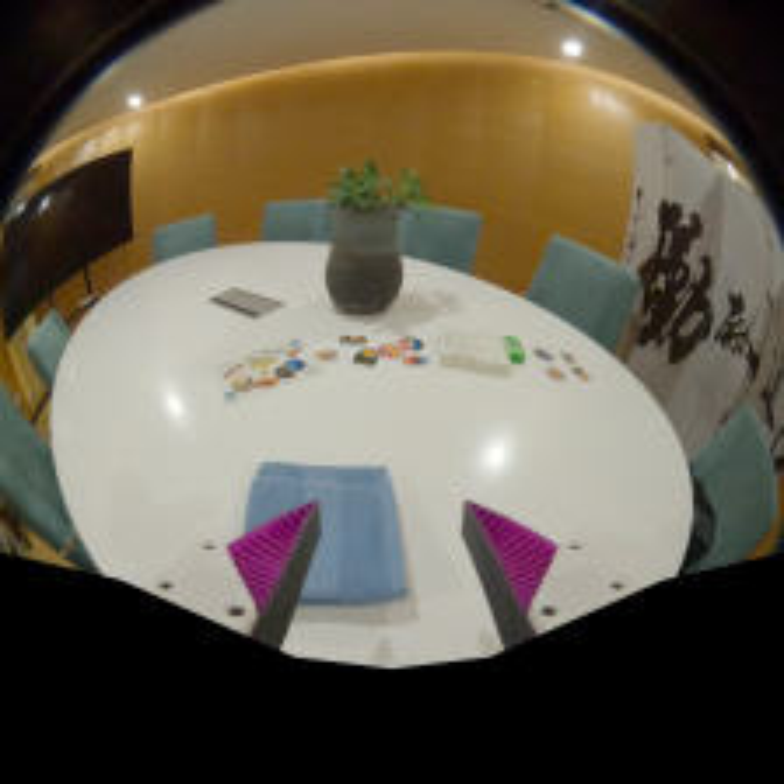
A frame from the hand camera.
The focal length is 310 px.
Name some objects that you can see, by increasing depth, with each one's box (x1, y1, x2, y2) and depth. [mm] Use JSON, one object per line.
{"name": "blue folded towel", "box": [245, 462, 406, 606], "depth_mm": 283}
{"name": "green plant", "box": [329, 161, 430, 214], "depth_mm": 548}
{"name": "dark ceramic vase", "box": [326, 206, 402, 315], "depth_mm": 668}
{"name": "green packet", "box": [504, 336, 525, 364], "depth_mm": 679}
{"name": "gray flat notebook", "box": [210, 287, 284, 318], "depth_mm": 828}
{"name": "teal chair", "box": [525, 234, 640, 354], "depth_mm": 1051}
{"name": "teal chair", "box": [399, 206, 483, 273], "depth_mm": 1452}
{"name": "teal chair", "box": [154, 214, 217, 262], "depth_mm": 1510}
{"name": "teal chair", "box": [262, 200, 332, 242], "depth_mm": 1618}

